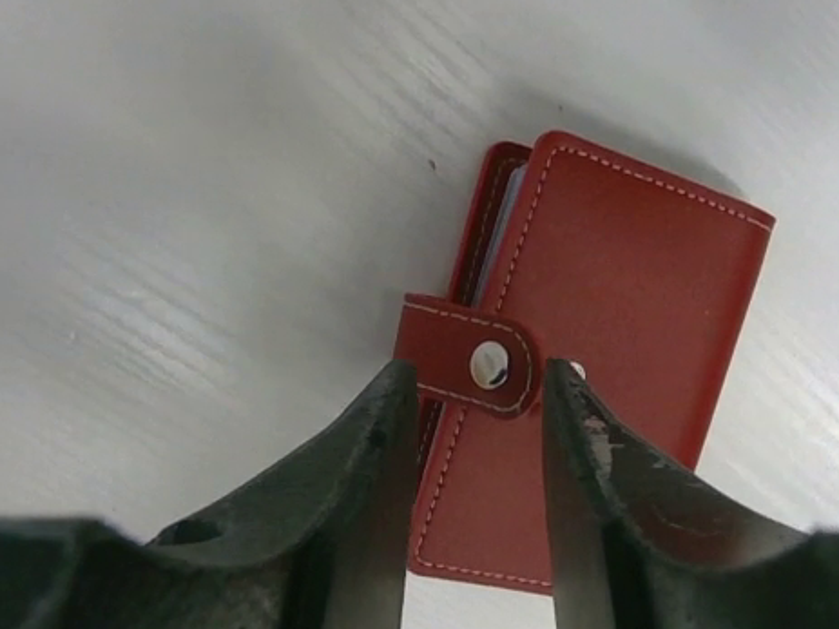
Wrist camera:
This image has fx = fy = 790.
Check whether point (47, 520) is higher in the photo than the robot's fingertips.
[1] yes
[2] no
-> [2]
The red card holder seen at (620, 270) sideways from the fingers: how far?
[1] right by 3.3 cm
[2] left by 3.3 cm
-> [1]
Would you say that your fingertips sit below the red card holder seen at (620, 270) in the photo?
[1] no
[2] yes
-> [2]
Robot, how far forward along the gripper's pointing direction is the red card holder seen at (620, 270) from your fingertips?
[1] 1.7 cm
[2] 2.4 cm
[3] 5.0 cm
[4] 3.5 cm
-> [4]
